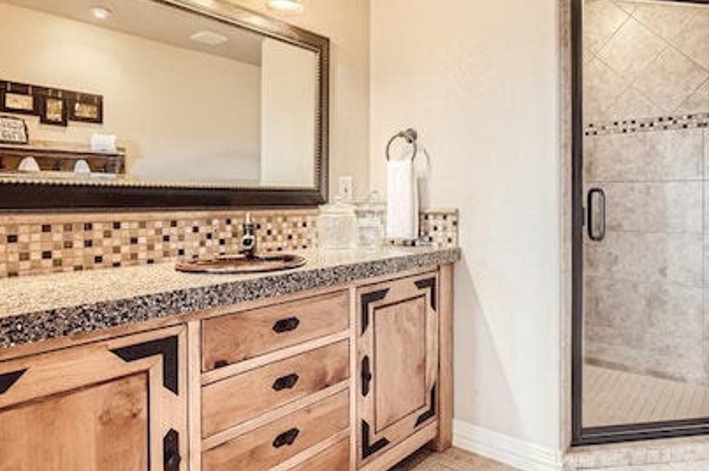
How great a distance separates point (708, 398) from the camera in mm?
2483

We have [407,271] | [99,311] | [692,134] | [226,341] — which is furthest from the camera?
[692,134]

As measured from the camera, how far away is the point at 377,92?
2529mm

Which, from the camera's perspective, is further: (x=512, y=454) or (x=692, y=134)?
(x=692, y=134)

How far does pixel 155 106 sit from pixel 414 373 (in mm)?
1385

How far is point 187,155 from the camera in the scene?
1.93 meters

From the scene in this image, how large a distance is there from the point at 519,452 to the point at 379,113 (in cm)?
167

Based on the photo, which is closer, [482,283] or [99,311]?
[99,311]

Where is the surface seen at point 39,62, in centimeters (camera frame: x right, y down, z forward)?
(-90, -51, 159)

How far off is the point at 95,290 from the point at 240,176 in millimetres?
851

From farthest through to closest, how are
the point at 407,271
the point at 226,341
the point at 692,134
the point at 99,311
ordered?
the point at 692,134, the point at 407,271, the point at 226,341, the point at 99,311

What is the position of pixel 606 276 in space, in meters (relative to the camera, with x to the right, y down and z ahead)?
(1.59, 0.26, 3.03)

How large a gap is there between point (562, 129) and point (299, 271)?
1.15m

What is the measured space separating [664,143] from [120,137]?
2776 mm

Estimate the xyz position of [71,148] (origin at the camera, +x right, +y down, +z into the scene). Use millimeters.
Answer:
(-844, -271, 1669)

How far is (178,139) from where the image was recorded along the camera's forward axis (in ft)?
6.25

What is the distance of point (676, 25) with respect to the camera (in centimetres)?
263

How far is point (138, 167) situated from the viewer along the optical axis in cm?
181

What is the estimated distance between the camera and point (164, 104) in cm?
187

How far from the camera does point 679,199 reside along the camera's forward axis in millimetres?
2731

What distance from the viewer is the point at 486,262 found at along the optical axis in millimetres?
2156

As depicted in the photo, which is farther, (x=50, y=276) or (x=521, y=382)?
(x=521, y=382)

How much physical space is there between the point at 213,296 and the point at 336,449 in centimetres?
74
